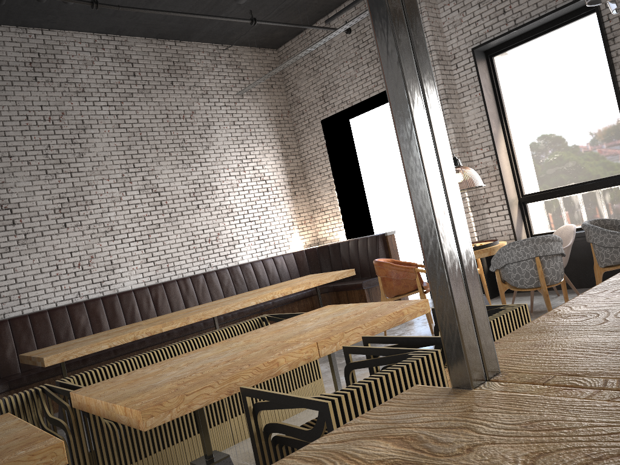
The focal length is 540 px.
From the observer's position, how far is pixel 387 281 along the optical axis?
6.09 metres

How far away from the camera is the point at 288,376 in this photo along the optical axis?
13.7 ft

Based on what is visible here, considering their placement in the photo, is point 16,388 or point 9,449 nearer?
point 9,449

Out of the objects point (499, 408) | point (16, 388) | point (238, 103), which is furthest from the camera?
point (238, 103)

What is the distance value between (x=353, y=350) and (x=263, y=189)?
7030 millimetres

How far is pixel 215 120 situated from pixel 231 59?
1275mm

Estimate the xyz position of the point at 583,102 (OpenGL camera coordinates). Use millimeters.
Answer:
(3366, 1471, -6610)

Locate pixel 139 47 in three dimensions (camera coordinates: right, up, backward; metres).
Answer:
(-2.69, 2.75, -8.48)

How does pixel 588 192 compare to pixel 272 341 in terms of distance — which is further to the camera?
pixel 588 192

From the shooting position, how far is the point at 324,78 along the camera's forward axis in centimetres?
948

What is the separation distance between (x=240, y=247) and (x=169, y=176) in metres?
1.67

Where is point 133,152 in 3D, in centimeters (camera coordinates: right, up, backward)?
(-267, 105, -813)

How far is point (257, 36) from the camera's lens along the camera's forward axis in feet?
31.0

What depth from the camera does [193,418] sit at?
362cm

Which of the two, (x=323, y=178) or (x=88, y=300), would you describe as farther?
(x=323, y=178)

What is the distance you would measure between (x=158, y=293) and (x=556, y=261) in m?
5.15

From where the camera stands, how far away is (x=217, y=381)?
2.49 meters

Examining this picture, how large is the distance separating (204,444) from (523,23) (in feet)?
20.4

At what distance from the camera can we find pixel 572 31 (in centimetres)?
659

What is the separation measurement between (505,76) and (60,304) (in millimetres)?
6731

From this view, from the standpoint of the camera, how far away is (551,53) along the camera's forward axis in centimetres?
681

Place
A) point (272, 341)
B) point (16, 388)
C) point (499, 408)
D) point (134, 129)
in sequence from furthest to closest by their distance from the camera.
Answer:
point (134, 129) > point (16, 388) > point (272, 341) > point (499, 408)

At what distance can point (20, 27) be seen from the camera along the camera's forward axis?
24.2 ft
